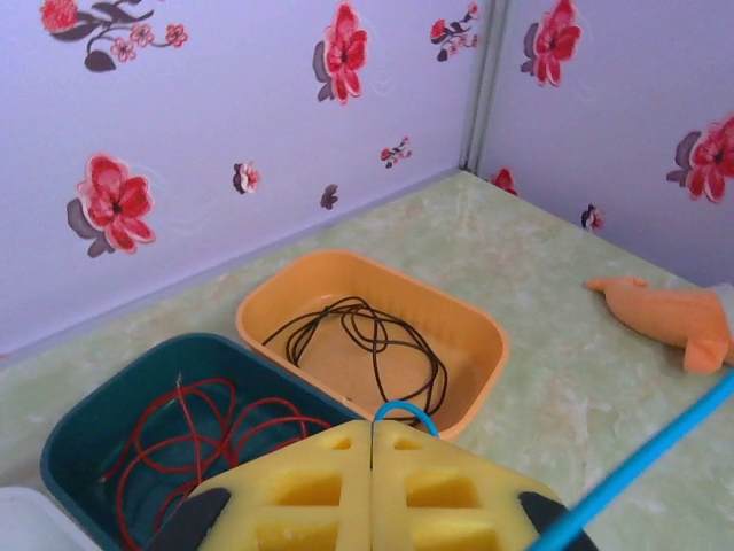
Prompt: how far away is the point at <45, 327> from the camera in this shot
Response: About 50.6 cm.

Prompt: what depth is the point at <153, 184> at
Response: About 50.6 cm.

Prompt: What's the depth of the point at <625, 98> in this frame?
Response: About 61.8 cm.

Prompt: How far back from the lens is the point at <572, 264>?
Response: About 60.5 cm.

